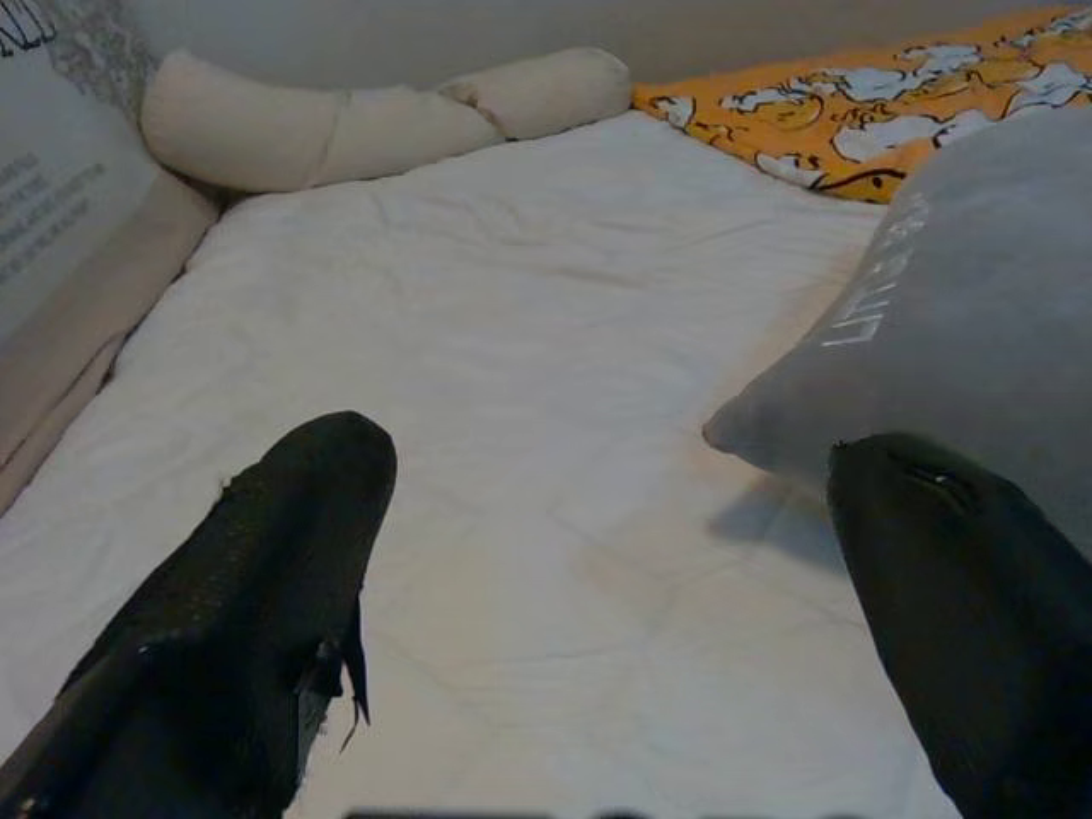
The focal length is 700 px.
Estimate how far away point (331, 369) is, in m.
0.56
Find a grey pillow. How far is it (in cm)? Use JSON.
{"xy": [952, 342], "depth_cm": 27.1}
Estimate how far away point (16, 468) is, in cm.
50.2
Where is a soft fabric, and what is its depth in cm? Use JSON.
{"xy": [536, 98], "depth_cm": 103.9}
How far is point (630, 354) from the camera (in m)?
0.52
